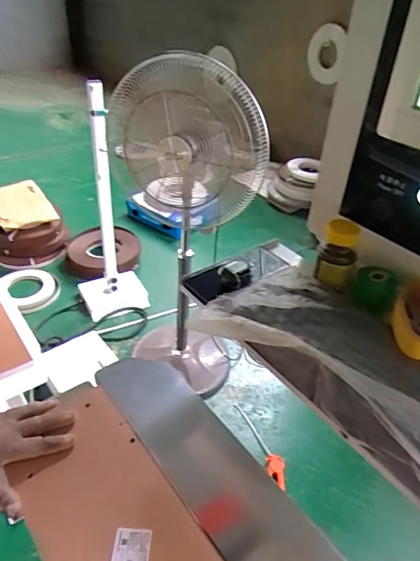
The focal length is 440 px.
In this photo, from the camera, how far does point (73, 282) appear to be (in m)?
2.174

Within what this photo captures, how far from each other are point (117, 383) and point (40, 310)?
1.501 meters

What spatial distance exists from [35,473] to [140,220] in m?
1.990

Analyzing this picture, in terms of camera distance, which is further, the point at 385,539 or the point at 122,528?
the point at 385,539

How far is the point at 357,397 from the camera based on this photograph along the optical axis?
447 millimetres

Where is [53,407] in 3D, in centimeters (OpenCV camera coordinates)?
(-21.9, 17.7, 61.5)

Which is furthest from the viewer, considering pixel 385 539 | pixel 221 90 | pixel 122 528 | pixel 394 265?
pixel 385 539

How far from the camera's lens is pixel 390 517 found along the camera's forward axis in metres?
1.401

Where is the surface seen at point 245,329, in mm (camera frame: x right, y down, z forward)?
(42, 58, 522)

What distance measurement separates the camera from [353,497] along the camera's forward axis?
4.825 ft

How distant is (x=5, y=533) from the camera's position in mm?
1345

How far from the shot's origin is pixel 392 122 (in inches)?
22.74

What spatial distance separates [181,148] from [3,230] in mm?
1347

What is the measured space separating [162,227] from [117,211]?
13.46 inches

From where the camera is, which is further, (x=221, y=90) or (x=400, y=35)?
(x=221, y=90)

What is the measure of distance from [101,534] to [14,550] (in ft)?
3.427

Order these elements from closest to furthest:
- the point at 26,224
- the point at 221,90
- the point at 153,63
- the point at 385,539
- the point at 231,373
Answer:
1. the point at 221,90
2. the point at 153,63
3. the point at 385,539
4. the point at 231,373
5. the point at 26,224

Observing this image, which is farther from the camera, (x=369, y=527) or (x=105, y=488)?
(x=369, y=527)

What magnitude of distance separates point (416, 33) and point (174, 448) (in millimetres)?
681

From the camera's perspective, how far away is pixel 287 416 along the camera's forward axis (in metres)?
1.693

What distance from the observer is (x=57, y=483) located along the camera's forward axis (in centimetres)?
54.8

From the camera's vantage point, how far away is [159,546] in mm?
494

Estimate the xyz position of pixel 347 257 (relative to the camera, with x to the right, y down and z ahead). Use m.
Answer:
(0.193, -0.032, 0.620)
